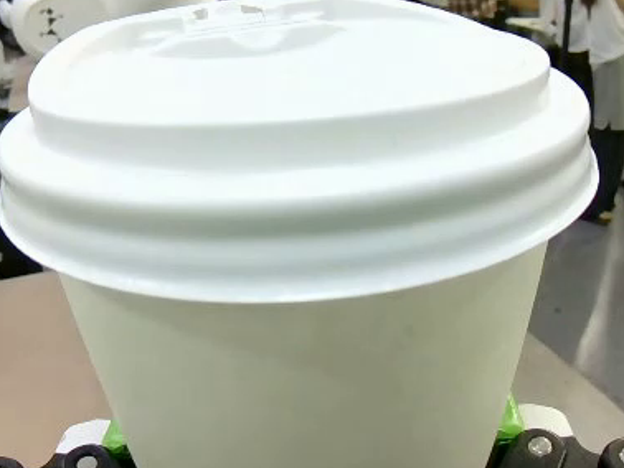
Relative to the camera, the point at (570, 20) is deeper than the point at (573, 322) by 0.37 m.
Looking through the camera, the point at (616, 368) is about 1.98 m away.
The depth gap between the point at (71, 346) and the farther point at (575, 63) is 1.97 m.
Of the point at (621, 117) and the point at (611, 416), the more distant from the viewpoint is the point at (621, 117).
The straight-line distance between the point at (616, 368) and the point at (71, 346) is 1.92 m.
